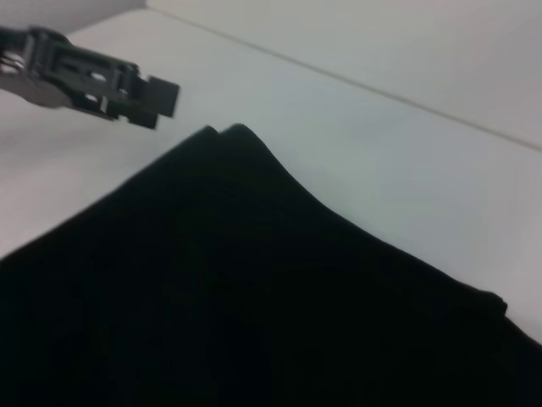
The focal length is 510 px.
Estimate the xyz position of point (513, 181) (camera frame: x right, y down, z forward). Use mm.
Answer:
(145, -15, 317)

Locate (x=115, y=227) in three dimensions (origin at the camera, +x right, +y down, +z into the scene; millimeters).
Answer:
(-100, 14, 321)

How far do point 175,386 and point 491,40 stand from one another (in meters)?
0.396

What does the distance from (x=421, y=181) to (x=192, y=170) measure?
0.152 meters

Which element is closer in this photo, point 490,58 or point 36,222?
point 36,222

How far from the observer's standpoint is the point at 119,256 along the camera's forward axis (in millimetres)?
304

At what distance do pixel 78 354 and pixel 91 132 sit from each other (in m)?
0.224

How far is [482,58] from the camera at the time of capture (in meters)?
0.437

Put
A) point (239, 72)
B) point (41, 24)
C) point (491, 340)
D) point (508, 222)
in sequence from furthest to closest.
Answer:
1. point (41, 24)
2. point (239, 72)
3. point (508, 222)
4. point (491, 340)

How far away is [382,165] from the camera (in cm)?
34.5

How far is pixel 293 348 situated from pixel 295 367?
1.0 cm

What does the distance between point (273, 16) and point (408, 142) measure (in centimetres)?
28.3

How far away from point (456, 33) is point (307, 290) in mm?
326

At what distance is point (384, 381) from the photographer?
232 mm

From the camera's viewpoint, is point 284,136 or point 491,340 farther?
point 284,136

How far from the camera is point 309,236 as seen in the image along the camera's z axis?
0.300 metres

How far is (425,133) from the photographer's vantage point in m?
0.367

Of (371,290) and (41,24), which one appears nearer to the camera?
(371,290)

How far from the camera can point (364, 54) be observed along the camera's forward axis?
18.55 inches

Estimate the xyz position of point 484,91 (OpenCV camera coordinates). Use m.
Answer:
(0.160, -0.087, 0.397)

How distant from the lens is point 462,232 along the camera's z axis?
290mm

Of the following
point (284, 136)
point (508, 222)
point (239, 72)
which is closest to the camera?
point (508, 222)

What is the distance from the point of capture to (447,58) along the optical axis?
0.445m
